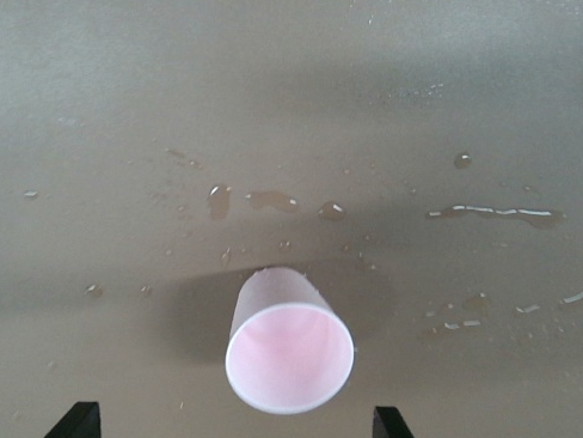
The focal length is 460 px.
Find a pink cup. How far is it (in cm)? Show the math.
Location: (275, 379)
Opposite edges: (278, 413), (305, 278)
Size in pixels = sqrt((305 - 278)^2 + (413 - 278)^2) = 138 px
Actual size ≈ 9.1 cm
Distance from the camera = focal length * actual size / size in pixels = 460 * 9.1 / 138 = 30.3 cm
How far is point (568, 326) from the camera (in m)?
0.390
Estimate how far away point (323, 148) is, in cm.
31.8
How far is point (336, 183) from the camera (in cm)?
32.7
